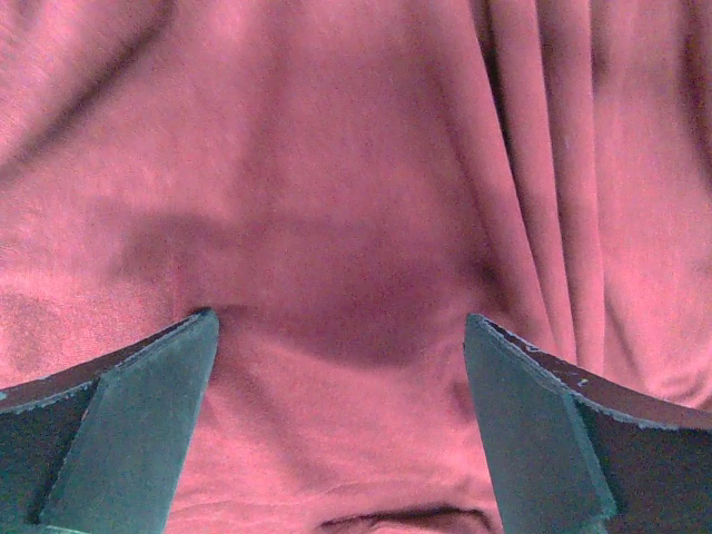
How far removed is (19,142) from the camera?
0.112 meters

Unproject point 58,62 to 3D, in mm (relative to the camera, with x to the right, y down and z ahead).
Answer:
(-72, -50, 105)

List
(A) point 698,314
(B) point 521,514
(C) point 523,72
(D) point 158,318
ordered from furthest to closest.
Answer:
(A) point 698,314, (D) point 158,318, (C) point 523,72, (B) point 521,514

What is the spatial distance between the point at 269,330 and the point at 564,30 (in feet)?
0.414

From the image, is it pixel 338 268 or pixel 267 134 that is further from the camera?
pixel 338 268

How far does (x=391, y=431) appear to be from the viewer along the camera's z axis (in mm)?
175

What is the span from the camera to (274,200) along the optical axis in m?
0.132

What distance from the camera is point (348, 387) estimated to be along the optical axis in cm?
16.1

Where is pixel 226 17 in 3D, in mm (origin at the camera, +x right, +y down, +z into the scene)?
(-32, -64, 109)

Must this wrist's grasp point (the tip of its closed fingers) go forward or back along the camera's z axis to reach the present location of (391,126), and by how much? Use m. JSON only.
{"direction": "back", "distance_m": 0.020}

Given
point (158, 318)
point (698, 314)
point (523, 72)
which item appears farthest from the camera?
point (698, 314)

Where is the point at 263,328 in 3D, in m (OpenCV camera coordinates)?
(-0.031, 0.020, 0.147)

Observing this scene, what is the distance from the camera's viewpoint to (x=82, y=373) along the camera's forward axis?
9.0cm

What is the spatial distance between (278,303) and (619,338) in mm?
138

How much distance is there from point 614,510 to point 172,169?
0.410ft

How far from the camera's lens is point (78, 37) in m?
0.104

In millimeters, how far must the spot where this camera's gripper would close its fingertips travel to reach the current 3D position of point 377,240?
31

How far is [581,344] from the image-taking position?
170 mm

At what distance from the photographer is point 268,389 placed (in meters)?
0.156

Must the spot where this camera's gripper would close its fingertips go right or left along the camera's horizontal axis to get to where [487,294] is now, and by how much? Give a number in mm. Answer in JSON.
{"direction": "right", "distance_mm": 53}

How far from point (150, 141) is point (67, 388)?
0.228 ft

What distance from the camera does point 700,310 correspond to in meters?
0.175

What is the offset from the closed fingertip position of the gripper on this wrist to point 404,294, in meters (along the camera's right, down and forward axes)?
(0.023, -0.009, 0.002)

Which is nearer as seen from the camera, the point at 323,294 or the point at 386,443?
the point at 323,294

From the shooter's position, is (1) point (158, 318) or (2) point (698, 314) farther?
(2) point (698, 314)

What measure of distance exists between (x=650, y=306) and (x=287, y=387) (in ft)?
0.472

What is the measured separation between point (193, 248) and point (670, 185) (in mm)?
164
